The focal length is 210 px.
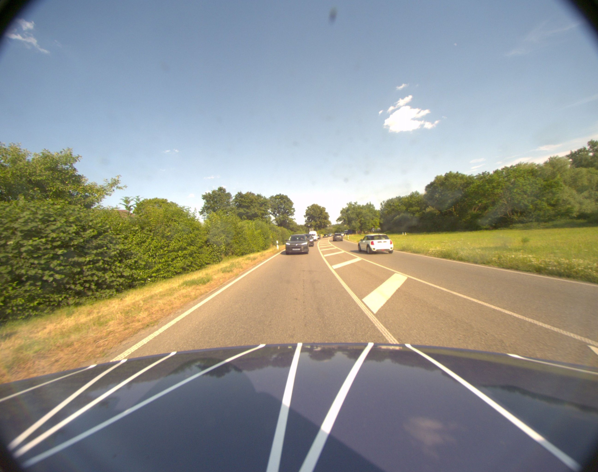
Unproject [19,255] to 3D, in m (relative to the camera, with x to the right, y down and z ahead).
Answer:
(-6.18, 0.39, 4.62)

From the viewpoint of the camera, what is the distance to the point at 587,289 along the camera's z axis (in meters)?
5.51

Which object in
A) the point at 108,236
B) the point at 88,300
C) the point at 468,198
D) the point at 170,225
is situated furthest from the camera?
the point at 468,198

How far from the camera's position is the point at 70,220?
17.4 ft

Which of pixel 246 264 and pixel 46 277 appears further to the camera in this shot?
pixel 246 264

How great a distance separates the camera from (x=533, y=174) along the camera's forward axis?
51.3 meters

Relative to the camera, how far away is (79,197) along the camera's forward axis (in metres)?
8.42

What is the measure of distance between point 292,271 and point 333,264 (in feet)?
8.83

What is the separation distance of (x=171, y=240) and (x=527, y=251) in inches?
630

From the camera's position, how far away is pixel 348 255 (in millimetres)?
15677

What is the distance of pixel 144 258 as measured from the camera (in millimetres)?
7392

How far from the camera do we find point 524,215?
141 feet

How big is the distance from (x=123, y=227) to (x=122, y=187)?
258 cm

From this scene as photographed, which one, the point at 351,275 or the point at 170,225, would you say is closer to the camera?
the point at 351,275

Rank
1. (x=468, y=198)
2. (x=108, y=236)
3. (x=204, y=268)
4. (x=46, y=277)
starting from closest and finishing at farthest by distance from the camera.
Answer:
(x=46, y=277), (x=108, y=236), (x=204, y=268), (x=468, y=198)

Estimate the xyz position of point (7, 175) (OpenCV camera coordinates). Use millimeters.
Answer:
(-7909, -1696, 5677)

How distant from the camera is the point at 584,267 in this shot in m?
6.33

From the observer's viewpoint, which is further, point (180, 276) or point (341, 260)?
point (341, 260)

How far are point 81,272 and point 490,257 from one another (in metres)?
15.4

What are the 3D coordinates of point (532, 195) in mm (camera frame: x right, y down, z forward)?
(51532, -9512, 46514)

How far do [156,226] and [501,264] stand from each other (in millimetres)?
14456

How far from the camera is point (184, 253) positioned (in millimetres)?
9495

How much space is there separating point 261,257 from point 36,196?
10.8m
